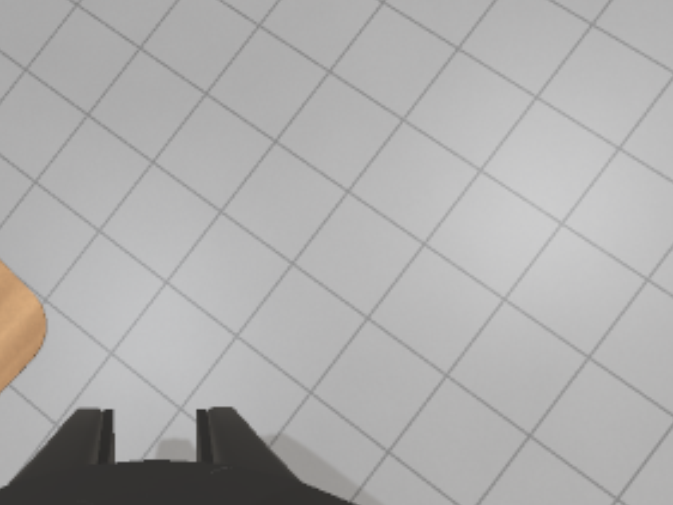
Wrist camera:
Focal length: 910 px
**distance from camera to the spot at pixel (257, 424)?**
around 16.8 centimetres

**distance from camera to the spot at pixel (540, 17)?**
around 18.4 centimetres

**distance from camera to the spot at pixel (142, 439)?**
around 16.8 centimetres

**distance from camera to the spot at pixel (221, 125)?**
around 18.1 centimetres

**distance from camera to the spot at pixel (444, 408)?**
around 16.9 centimetres

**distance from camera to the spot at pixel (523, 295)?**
around 17.3 centimetres

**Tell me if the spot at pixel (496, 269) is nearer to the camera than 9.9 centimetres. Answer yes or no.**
no

